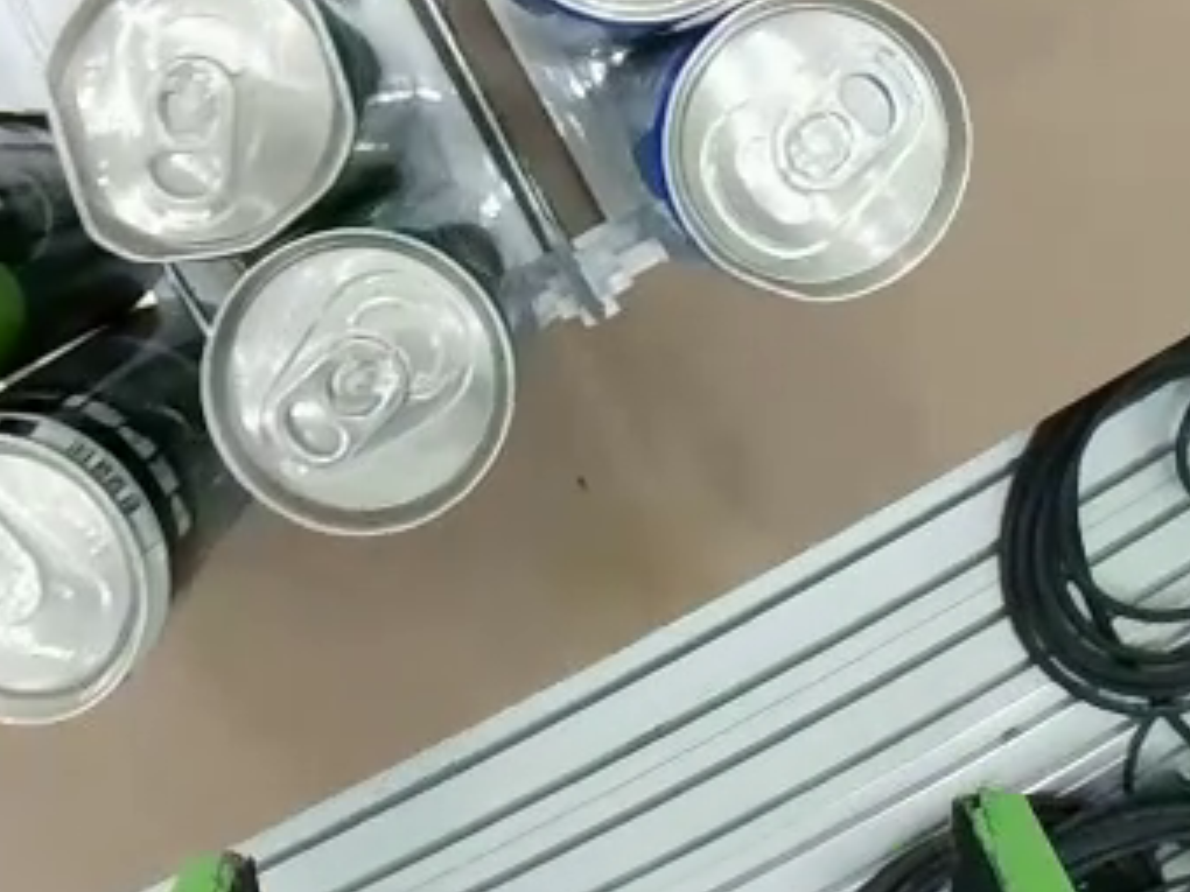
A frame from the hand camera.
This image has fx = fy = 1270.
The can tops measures 5.1 centimetres across.
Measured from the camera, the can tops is 20.2 centimetres away.
